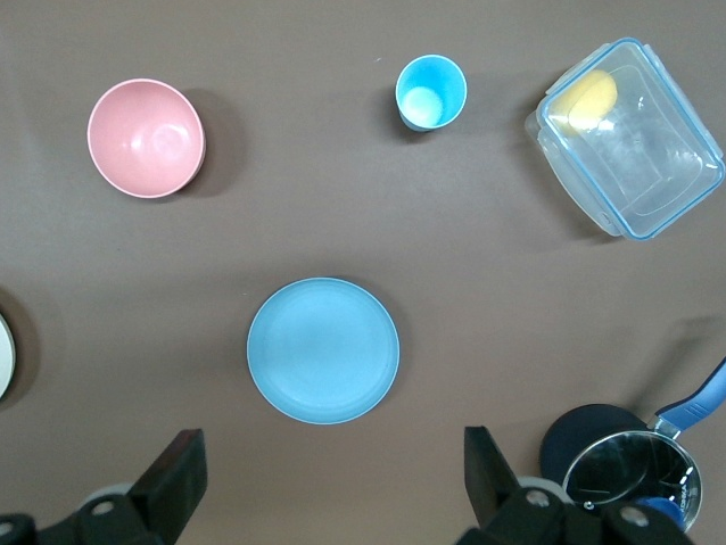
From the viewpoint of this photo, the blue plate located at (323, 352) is 0.59 m away.
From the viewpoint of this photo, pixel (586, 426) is 0.56 m away.
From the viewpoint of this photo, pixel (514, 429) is 0.61 m away.
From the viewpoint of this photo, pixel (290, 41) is 0.54 m away.
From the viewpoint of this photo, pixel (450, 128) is 0.55 m away.
